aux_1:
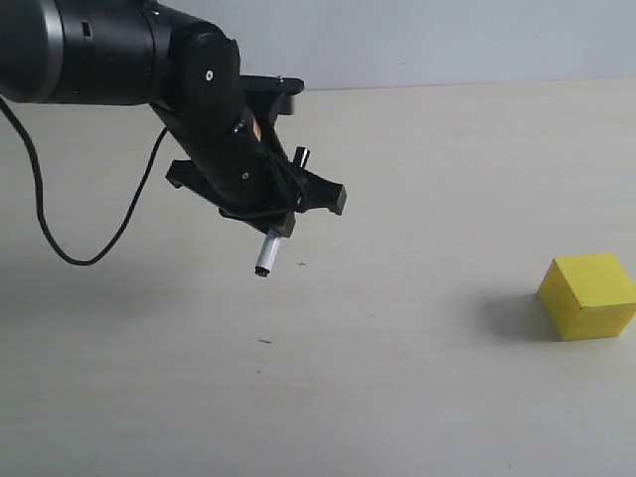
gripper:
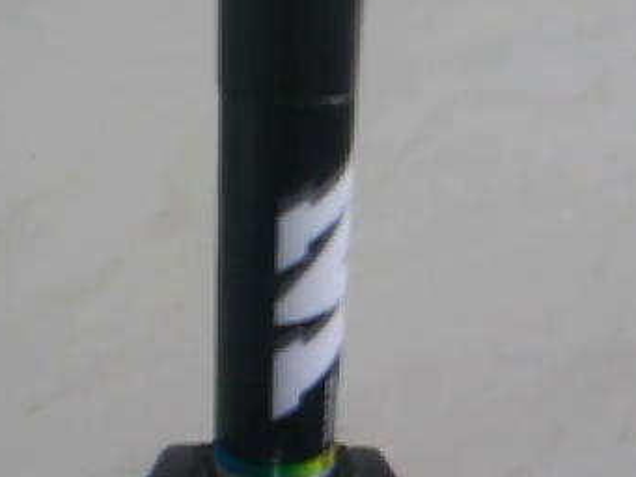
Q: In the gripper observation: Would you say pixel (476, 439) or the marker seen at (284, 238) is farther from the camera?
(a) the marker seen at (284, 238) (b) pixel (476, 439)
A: (b)
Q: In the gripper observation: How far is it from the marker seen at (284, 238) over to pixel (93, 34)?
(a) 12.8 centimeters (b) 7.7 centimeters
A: (a)
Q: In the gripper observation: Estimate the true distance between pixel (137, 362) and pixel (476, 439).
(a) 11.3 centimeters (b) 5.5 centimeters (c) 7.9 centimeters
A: (c)
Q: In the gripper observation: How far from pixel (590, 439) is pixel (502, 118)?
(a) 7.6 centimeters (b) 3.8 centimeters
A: (a)
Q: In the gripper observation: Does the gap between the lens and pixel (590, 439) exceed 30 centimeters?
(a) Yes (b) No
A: (b)
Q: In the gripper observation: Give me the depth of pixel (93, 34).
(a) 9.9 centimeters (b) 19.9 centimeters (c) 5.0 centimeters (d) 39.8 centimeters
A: (b)
